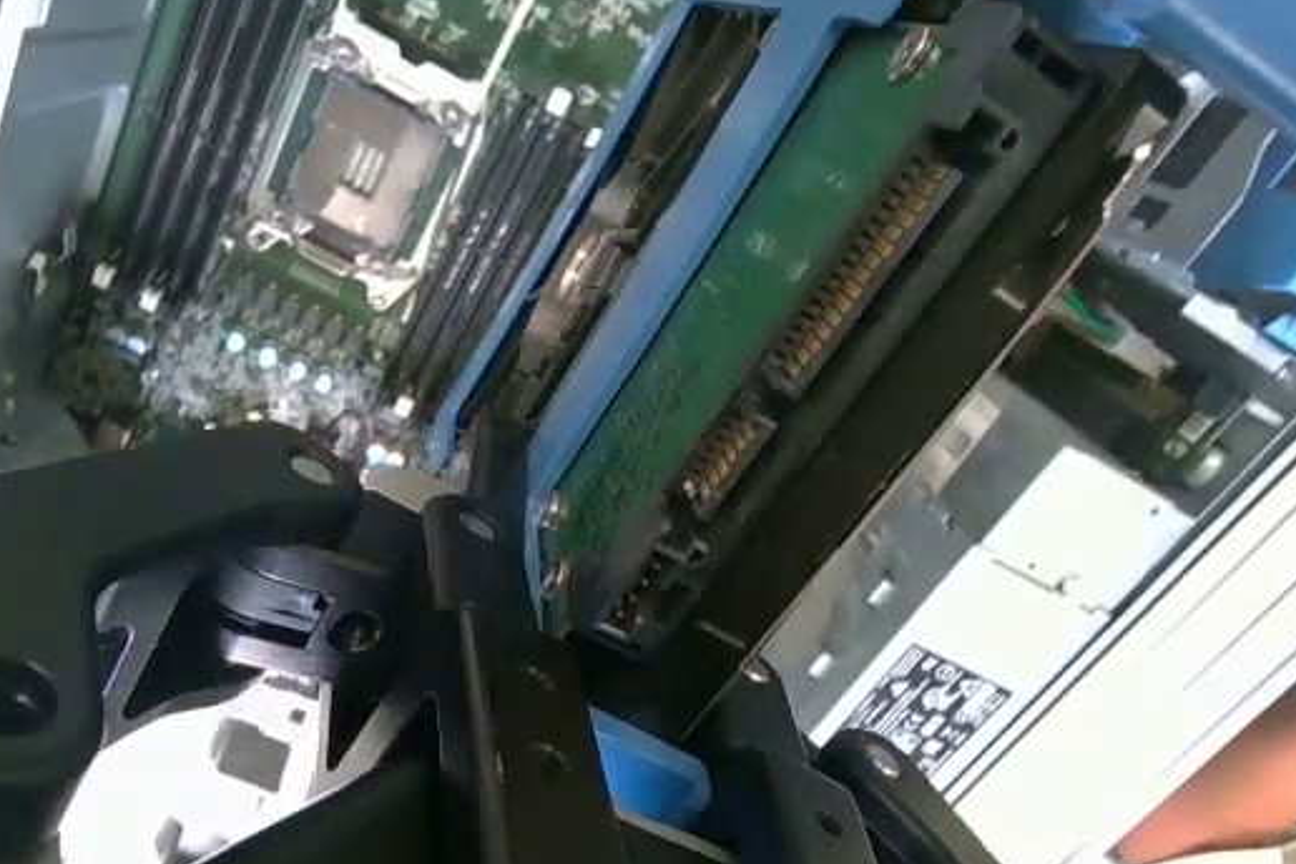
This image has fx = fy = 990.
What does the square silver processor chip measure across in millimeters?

The true width of the square silver processor chip is 50 millimeters.

